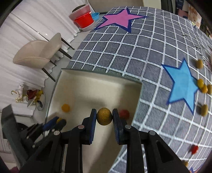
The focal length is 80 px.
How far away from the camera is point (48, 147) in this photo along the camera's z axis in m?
0.05

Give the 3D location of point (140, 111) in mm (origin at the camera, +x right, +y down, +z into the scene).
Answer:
(69, 39, 141)

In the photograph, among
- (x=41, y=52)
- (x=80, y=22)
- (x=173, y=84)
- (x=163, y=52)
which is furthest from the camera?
(x=80, y=22)

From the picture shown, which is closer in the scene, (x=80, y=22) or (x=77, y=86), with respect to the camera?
(x=77, y=86)

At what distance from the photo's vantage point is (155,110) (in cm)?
12.9

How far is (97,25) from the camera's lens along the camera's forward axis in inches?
10.36

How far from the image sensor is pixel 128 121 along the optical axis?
14.2 centimetres

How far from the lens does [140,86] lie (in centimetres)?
12.8

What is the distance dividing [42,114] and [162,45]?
1.68 metres

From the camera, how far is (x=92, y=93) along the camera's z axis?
7.27 inches

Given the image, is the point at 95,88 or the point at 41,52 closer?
the point at 95,88

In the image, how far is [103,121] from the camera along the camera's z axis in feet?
0.36

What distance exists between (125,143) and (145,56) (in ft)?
0.59

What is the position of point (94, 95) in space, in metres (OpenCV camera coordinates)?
(-0.022, 0.011, 0.181)

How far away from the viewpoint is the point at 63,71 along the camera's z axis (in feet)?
0.69

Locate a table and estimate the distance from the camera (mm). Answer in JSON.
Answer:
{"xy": [152, 56], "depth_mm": 155}

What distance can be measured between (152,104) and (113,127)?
3.52 inches

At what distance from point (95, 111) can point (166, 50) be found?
218mm
